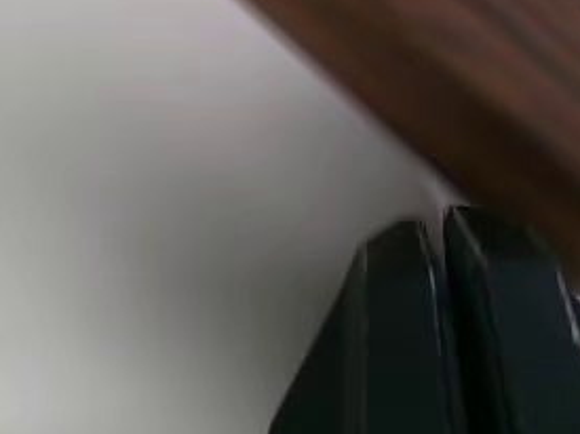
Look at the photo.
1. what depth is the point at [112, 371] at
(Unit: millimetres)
94 mm
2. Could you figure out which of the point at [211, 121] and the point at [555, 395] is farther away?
the point at [211, 121]
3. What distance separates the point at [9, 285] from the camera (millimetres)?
97 mm
